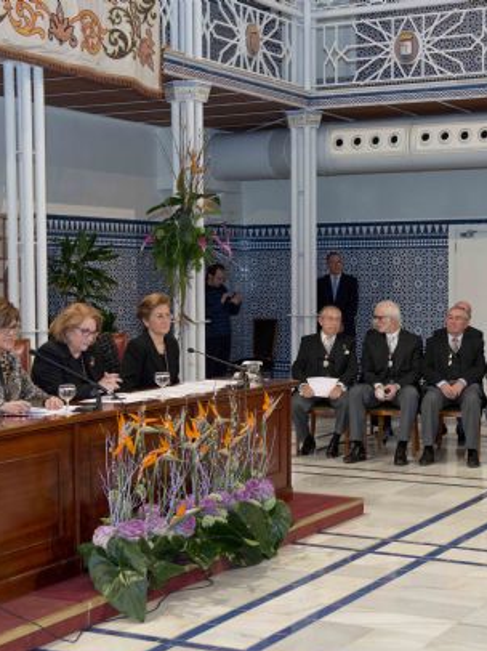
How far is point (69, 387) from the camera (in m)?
5.363
